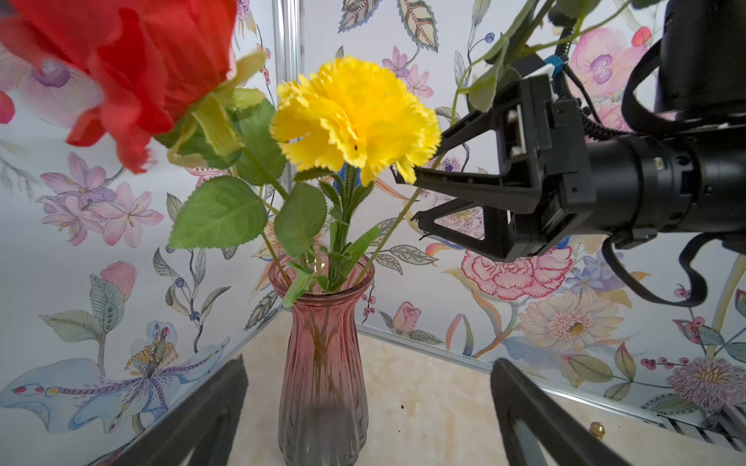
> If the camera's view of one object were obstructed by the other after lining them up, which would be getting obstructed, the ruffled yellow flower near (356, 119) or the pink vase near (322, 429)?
The pink vase.
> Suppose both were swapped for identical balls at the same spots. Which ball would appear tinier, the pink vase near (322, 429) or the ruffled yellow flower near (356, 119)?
The pink vase.
